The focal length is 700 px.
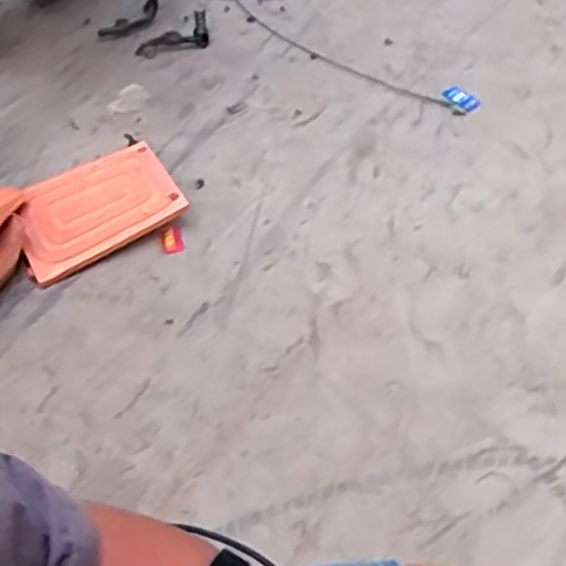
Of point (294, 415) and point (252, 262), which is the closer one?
point (294, 415)

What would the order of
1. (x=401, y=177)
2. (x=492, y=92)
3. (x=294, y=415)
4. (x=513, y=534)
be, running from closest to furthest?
(x=513, y=534) < (x=294, y=415) < (x=401, y=177) < (x=492, y=92)

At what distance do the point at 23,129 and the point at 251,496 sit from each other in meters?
1.036

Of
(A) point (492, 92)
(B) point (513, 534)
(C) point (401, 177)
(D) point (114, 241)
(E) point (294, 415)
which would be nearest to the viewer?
(B) point (513, 534)

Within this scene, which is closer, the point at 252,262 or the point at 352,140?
the point at 252,262

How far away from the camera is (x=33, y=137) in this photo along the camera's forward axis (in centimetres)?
159.1

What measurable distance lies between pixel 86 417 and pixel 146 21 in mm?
1270

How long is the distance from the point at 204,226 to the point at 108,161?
0.250 m

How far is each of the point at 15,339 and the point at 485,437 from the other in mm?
818

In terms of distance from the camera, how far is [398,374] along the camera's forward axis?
1.190 metres

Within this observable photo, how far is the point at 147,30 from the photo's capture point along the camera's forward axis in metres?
1.943

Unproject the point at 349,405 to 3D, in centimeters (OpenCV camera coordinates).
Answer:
(10.9, 20.3, 114.6)

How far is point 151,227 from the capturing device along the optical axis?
1.373 meters

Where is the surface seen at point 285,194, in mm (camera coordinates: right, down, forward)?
(6, -186, 1487)

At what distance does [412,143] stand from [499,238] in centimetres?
33.3

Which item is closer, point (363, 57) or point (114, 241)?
point (114, 241)

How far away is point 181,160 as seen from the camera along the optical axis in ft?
5.166

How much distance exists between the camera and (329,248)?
139.5 cm

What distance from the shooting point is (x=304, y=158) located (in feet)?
5.152

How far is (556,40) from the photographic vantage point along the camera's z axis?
188.6cm

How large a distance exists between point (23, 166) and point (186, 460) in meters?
0.825

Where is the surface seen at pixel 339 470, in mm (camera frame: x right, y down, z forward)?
(88, 293, 1074)

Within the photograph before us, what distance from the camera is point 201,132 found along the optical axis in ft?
5.385
